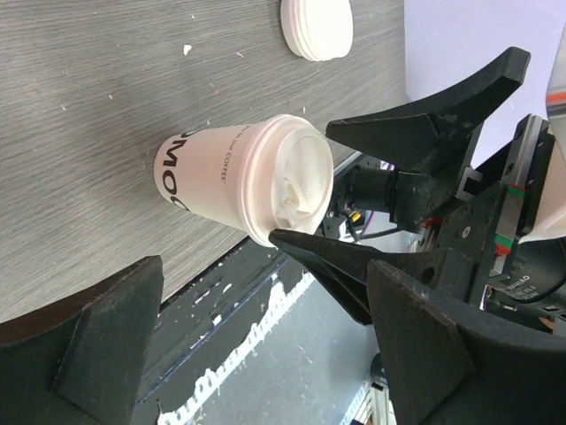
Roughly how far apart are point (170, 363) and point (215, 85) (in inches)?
10.10

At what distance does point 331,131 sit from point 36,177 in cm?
19.3

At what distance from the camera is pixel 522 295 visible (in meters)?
0.189

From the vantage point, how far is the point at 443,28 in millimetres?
680

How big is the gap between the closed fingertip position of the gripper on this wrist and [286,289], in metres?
0.345

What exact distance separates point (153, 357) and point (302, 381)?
29.3 cm

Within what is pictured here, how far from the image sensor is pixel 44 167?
0.236 metres

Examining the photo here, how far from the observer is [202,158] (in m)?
0.261

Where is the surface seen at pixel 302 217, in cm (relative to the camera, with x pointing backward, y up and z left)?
(-26.3, -0.3, -1.3)

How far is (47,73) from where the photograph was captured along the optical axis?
0.755ft

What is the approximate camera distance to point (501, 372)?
0.205 ft

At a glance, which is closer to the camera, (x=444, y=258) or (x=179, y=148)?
(x=444, y=258)

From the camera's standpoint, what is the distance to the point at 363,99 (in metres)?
0.594

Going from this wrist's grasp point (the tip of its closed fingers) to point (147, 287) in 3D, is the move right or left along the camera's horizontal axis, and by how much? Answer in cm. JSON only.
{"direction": "left", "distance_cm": 3.8}

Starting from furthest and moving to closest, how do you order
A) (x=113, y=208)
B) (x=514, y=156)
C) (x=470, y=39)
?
(x=470, y=39) > (x=113, y=208) > (x=514, y=156)

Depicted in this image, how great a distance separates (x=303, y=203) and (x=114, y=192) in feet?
0.459

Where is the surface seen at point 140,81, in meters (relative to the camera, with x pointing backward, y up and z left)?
(-0.282, 0.098, 0.107)

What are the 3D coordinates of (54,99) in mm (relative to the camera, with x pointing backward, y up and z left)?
(-235, 71, 145)

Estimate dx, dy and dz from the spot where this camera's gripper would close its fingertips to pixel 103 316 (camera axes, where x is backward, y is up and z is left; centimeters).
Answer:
(5.7, -0.7, 3.6)

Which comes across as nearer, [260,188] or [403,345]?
[403,345]

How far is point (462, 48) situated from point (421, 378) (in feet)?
2.383

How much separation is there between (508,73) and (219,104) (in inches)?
9.44

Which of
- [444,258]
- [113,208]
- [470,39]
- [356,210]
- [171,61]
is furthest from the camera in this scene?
[470,39]

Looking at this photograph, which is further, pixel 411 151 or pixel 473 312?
pixel 411 151

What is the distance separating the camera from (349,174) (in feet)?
1.862

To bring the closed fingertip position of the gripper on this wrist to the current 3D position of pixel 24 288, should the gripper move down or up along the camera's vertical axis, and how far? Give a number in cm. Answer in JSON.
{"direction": "down", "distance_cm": 2.9}

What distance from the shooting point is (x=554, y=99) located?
0.115m
